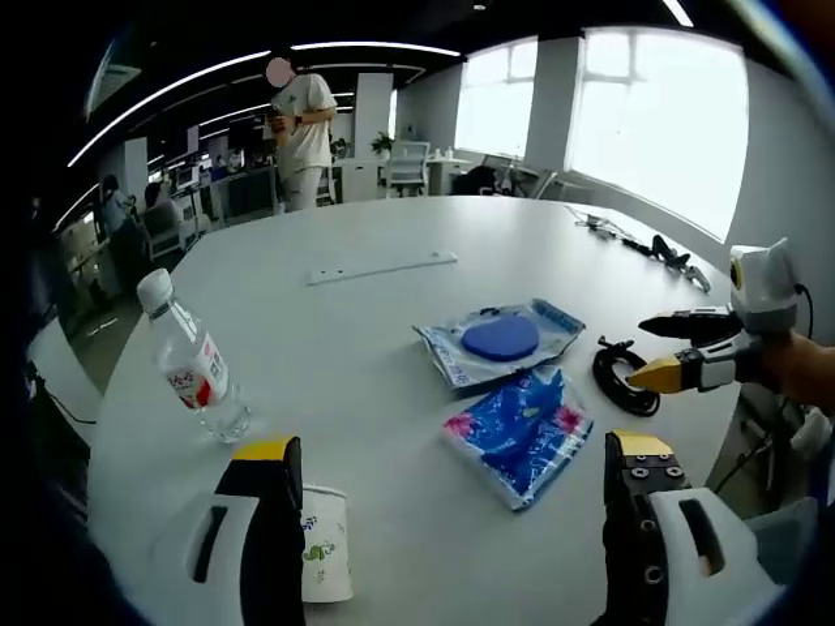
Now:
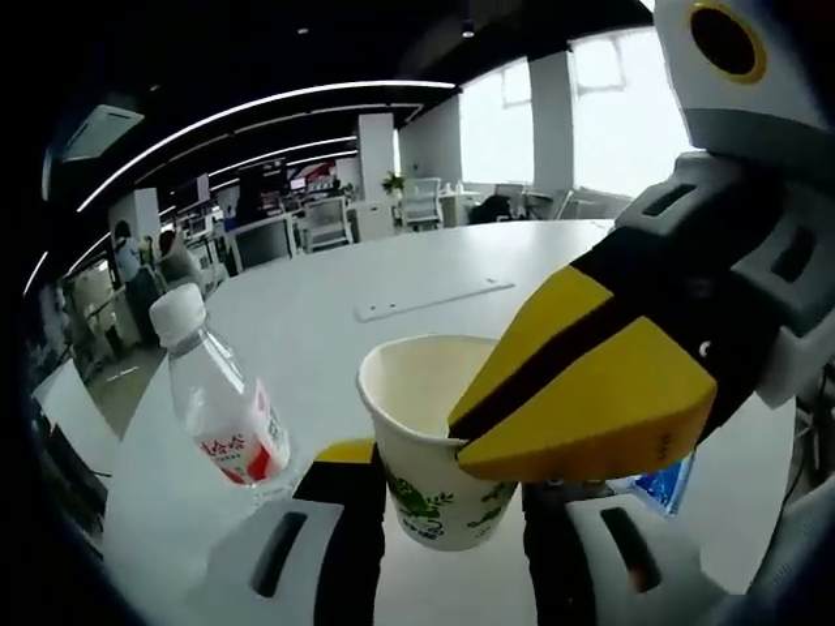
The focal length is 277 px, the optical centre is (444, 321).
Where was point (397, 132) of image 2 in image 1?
[396, 92]
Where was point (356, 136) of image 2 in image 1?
[354, 93]
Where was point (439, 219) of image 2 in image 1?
[423, 183]
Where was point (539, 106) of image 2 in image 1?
[542, 86]
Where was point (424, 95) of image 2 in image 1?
[428, 60]
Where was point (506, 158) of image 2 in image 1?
[501, 131]
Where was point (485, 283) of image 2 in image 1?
[430, 257]
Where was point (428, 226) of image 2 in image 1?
[413, 188]
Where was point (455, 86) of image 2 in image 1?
[461, 55]
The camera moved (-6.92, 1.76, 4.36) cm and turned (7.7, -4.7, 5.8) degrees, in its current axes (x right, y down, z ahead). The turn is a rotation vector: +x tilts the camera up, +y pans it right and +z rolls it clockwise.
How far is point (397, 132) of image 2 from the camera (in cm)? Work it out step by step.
In image 1: (396, 92)
Lens distortion: too large to triangulate
Depth by eye ≈ 525.0 cm
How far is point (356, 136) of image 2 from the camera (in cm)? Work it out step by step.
In image 1: (354, 93)
Lens distortion: too large to triangulate
Depth by eye ≈ 447.7 cm
